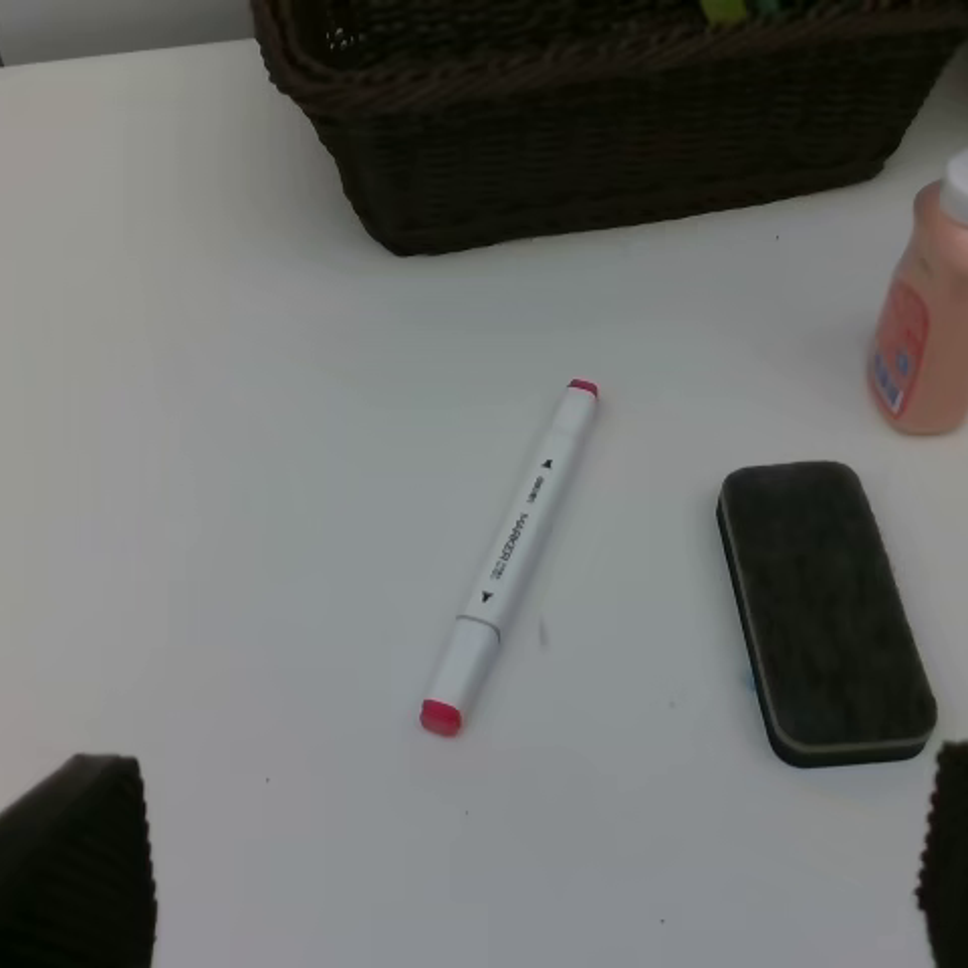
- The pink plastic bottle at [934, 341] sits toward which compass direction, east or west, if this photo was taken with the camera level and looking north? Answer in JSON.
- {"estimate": "east"}
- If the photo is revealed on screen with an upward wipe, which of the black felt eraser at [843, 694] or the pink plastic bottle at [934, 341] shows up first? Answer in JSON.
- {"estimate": "the black felt eraser"}
